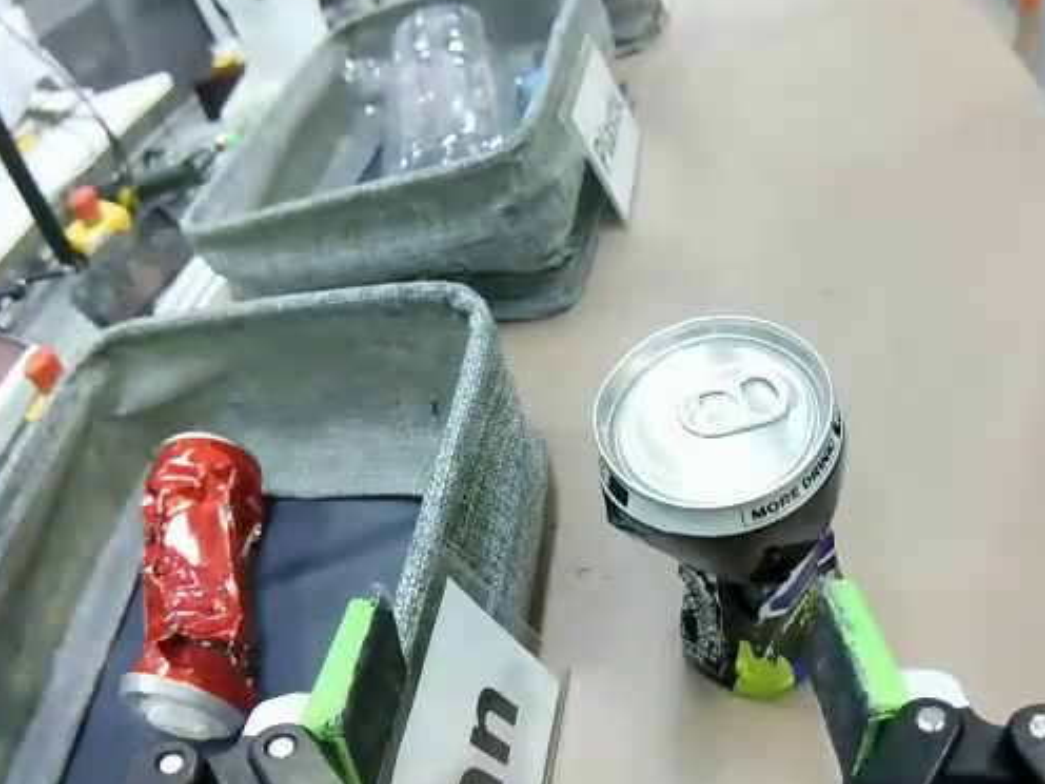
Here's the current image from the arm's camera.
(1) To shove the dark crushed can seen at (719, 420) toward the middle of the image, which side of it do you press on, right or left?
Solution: right
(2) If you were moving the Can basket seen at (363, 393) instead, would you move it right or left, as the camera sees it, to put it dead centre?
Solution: right
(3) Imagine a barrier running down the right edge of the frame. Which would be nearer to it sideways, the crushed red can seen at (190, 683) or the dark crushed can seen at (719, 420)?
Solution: the dark crushed can
